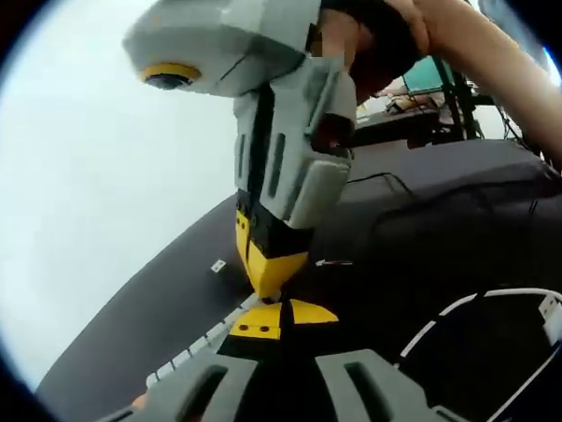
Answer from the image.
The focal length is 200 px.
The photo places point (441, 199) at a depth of 13.8 cm.
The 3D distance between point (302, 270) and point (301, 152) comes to 10.5 cm.
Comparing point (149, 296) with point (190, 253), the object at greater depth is point (190, 253).
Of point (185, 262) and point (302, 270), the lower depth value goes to point (302, 270).
